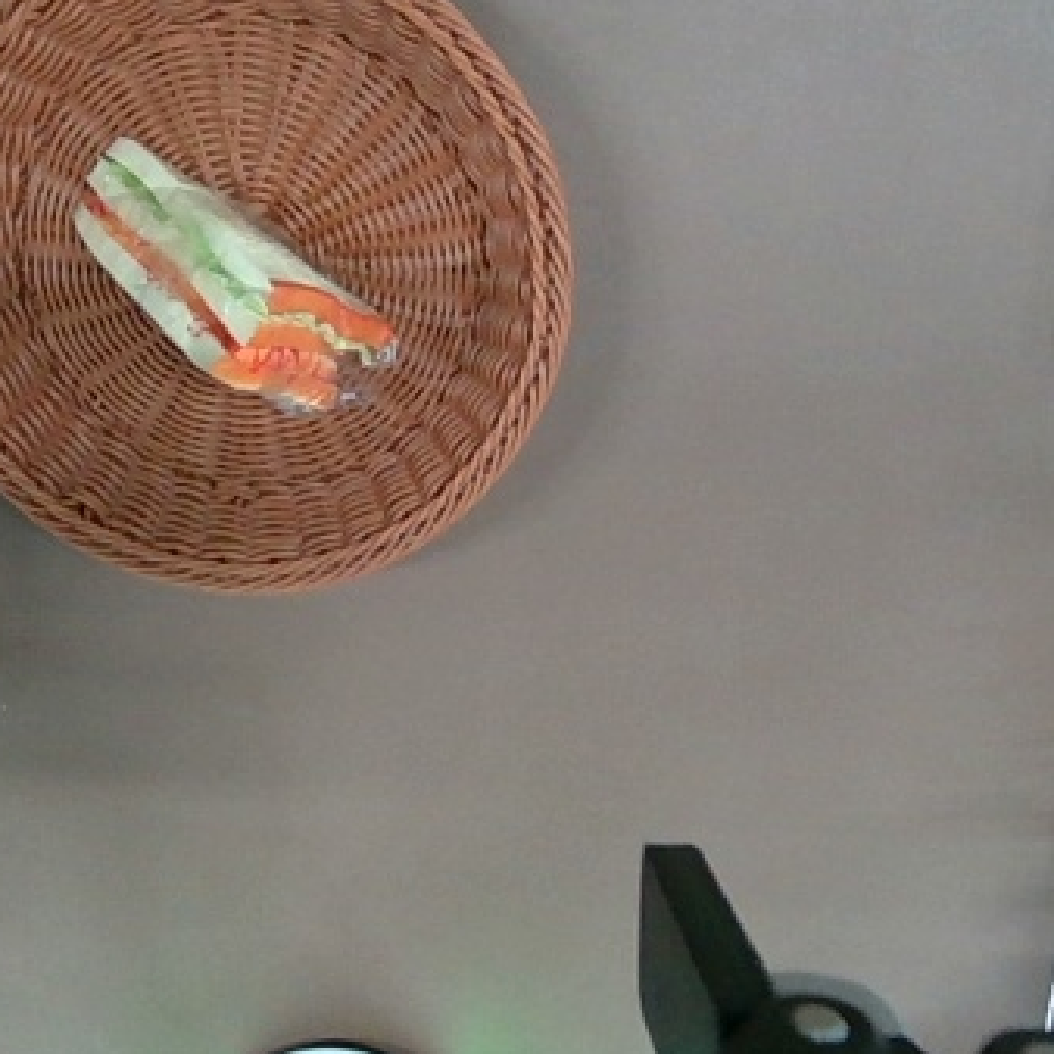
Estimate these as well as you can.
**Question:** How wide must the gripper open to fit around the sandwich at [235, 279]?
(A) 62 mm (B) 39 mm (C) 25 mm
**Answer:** A

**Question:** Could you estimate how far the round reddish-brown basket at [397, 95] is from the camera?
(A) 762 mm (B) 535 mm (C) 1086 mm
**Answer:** B

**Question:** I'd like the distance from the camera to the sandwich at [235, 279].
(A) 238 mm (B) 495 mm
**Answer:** B

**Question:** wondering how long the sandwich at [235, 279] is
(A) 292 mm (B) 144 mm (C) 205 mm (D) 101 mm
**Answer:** B

